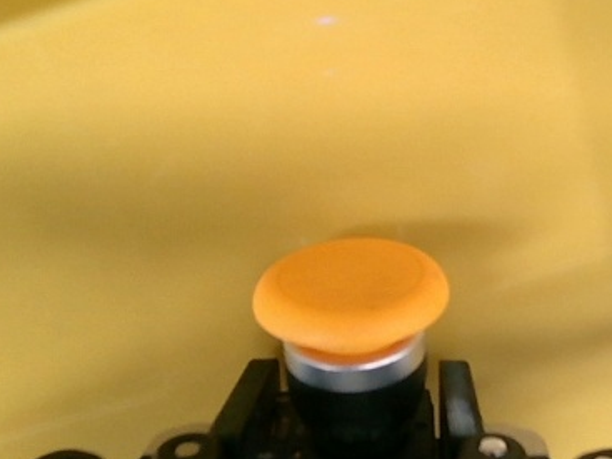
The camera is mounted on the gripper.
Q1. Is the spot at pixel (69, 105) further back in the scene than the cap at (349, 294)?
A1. yes

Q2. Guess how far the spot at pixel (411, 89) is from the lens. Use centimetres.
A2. 14.0 cm

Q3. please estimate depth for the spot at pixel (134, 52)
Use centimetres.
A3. 14.0 cm

